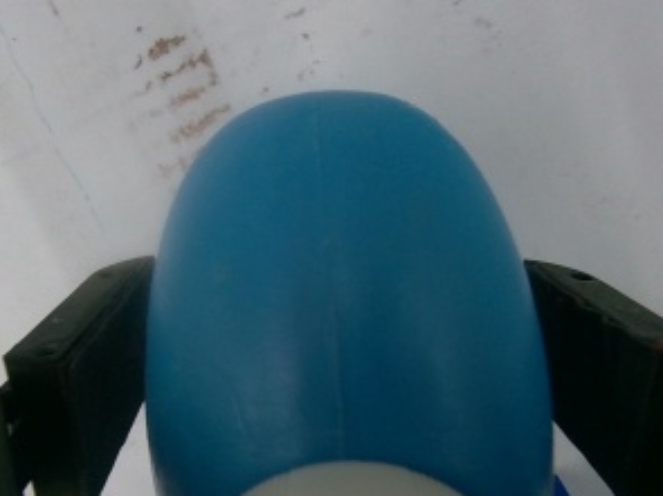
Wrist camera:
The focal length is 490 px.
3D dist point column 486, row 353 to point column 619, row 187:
0.207 metres
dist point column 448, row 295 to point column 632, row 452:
0.036 metres
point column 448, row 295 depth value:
0.070 metres
